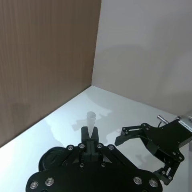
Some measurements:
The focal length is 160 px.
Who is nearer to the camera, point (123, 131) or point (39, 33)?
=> point (123, 131)
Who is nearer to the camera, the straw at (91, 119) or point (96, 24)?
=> straw at (91, 119)
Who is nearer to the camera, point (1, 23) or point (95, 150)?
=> point (95, 150)
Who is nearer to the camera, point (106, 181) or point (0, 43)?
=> point (106, 181)
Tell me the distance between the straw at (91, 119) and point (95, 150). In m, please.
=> 0.030
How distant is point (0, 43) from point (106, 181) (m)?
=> 0.376
